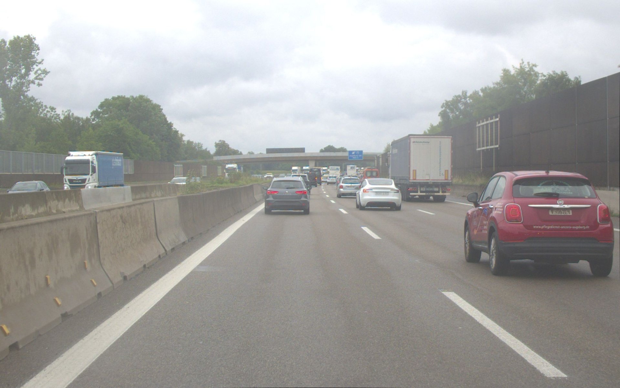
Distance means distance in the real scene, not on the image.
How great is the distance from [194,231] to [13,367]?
15366mm

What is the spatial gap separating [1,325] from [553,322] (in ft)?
18.2

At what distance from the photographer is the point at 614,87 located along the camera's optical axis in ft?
173

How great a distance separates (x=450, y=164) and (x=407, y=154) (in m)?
2.54

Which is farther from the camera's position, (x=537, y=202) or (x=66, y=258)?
(x=537, y=202)

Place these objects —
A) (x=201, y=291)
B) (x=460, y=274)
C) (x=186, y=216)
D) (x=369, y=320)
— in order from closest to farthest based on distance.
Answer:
(x=369, y=320) < (x=201, y=291) < (x=460, y=274) < (x=186, y=216)

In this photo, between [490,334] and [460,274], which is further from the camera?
[460,274]

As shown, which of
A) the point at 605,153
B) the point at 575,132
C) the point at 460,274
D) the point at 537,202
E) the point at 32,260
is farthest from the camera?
the point at 575,132

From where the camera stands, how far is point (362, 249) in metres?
21.4

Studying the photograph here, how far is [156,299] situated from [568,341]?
16.4 ft

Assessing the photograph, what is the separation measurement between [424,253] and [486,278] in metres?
4.59

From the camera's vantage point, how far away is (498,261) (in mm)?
17797

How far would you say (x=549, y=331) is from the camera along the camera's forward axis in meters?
10.5

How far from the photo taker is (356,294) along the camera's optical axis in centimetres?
1360

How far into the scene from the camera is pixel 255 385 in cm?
781

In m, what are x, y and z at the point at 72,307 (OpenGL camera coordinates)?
(-2.35, -1.17, -11.05)

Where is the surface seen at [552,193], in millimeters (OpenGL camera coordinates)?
(3327, -52, -15030)

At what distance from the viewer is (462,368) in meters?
8.62

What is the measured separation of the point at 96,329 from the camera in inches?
409

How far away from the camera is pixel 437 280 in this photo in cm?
1524

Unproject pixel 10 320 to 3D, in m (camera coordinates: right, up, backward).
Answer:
(-2.42, -1.06, -9.02)

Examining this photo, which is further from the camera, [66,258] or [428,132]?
[428,132]

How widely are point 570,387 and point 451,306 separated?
4.56 metres
